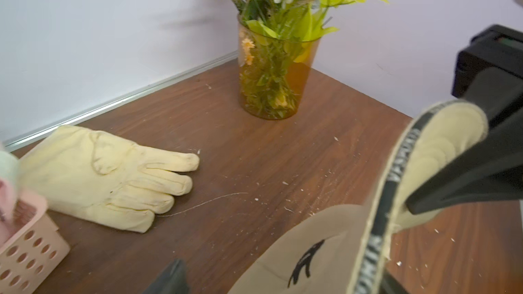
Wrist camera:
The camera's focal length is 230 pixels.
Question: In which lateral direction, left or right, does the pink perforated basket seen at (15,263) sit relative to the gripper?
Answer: left

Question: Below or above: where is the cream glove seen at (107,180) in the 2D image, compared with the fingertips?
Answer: above

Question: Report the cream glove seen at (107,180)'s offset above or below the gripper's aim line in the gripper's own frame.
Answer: 118 mm down

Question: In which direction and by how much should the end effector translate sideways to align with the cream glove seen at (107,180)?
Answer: 233 mm to the left

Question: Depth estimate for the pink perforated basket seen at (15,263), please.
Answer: 211 mm

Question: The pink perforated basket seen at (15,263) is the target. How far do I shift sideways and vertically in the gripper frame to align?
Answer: 233 mm to the left / 106 mm down

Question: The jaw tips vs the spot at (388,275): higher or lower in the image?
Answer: higher

